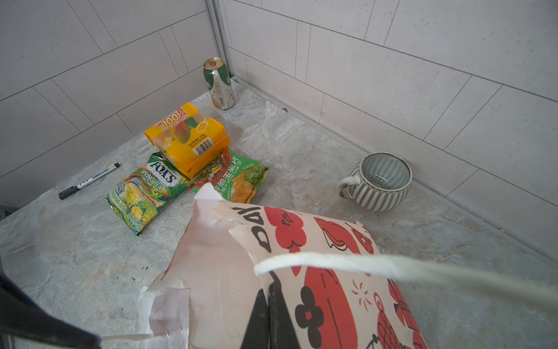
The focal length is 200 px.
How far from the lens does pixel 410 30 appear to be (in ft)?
1.002

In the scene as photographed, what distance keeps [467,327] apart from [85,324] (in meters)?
0.615

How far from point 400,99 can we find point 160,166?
519 millimetres

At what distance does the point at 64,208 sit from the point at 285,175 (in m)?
0.525

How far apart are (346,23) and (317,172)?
0.886 feet

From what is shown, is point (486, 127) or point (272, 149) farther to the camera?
point (272, 149)

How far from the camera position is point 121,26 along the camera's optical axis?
18.85 inches

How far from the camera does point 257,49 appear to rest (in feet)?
1.864

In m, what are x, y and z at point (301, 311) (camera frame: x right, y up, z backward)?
(0.015, -0.055, -0.092)

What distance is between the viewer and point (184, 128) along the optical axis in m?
0.457

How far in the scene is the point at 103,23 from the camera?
458 millimetres

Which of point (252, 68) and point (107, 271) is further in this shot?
point (252, 68)

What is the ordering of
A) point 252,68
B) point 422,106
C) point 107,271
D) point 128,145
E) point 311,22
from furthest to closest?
point 252,68
point 128,145
point 311,22
point 107,271
point 422,106

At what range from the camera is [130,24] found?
1.601ft

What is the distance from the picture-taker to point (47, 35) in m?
0.412

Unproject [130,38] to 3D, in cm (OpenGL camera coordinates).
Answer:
(-35.3, 35.8, -50.2)

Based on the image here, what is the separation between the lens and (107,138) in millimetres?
584
